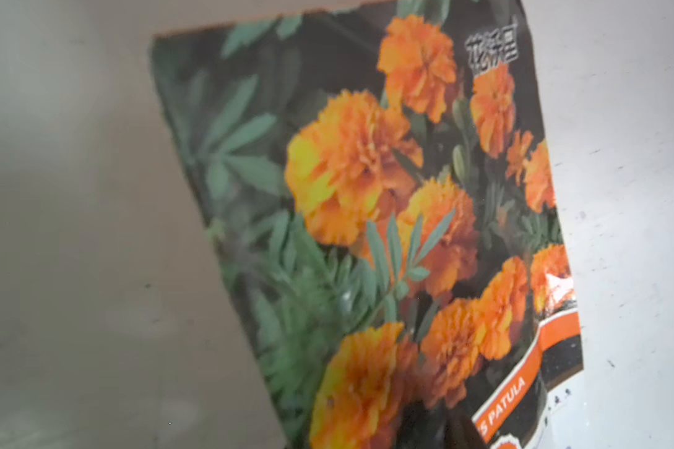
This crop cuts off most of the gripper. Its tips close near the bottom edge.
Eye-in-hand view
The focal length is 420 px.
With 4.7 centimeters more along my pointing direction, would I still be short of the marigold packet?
nope
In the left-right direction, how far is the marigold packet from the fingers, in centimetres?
0.7 centimeters left
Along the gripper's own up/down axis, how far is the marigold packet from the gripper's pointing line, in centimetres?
6.3 centimeters up
